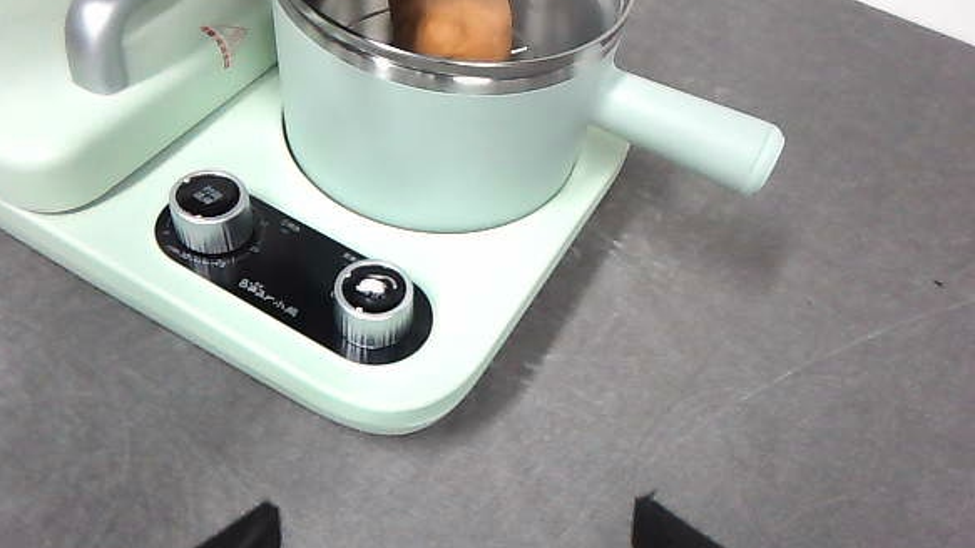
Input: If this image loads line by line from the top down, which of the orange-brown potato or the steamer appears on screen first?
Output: the orange-brown potato
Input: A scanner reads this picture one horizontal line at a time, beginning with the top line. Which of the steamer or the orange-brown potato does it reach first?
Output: the orange-brown potato
